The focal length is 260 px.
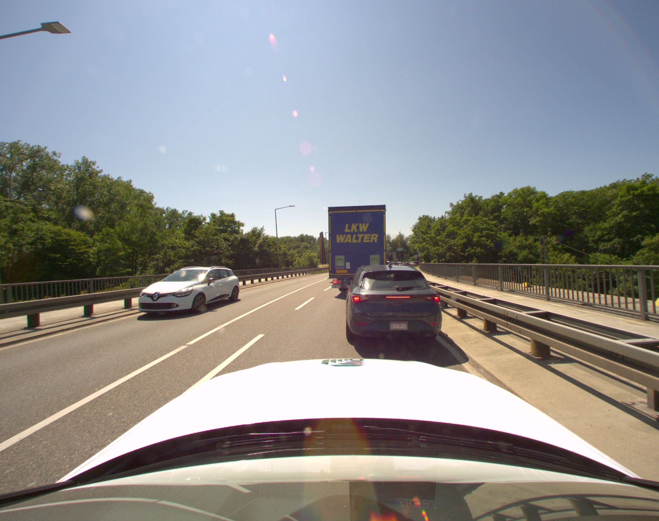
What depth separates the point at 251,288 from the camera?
54.5 feet

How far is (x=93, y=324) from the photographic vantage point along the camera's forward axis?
7.11m

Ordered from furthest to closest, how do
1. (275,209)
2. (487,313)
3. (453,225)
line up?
(453,225) → (275,209) → (487,313)

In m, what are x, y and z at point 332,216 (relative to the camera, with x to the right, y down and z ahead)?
(0.16, -1.96, 11.82)

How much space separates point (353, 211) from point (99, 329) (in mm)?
9225

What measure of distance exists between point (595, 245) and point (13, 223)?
8944 cm

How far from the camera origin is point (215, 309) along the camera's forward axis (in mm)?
8919

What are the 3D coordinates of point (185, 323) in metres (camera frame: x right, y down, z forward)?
(-3.85, 1.66, 7.10)

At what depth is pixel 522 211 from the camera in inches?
2146

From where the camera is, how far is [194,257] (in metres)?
29.8

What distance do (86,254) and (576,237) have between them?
88822 mm

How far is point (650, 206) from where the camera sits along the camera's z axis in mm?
42656

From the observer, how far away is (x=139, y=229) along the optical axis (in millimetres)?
37624

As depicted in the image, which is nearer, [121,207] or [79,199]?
[79,199]

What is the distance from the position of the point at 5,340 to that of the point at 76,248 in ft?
131

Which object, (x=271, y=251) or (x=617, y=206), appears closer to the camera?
(x=271, y=251)

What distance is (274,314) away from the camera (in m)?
7.73

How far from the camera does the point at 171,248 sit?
118 ft

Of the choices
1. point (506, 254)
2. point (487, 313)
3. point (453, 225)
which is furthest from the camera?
point (453, 225)

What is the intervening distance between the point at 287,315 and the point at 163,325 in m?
3.14

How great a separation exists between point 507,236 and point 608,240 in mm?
17723

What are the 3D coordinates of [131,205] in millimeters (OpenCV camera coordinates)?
(-43704, -12013, 59314)

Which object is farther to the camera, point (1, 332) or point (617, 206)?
point (617, 206)
